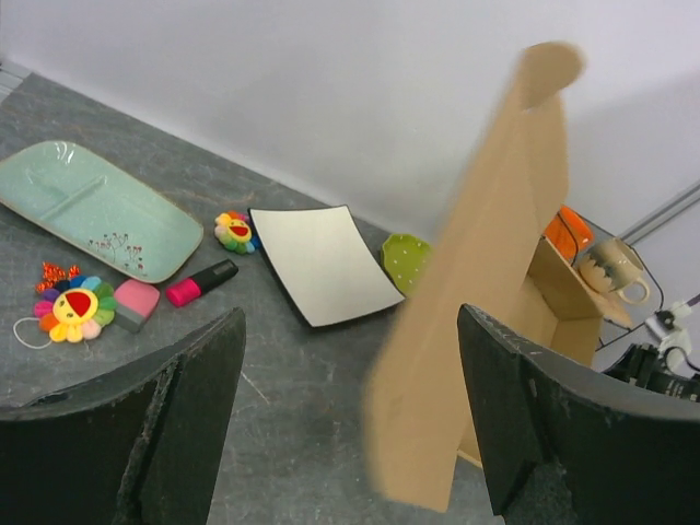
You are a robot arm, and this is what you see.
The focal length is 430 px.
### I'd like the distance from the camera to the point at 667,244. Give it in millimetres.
Depth: 885 millimetres.

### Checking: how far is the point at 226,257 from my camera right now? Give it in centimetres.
Somewhere near 59.5 centimetres.

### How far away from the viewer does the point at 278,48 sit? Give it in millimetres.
Maybe 621 millimetres.

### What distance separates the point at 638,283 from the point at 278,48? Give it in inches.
~30.0 inches

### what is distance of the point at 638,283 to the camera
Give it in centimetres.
80.8 centimetres from the camera.

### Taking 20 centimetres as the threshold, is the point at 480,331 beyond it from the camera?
nope

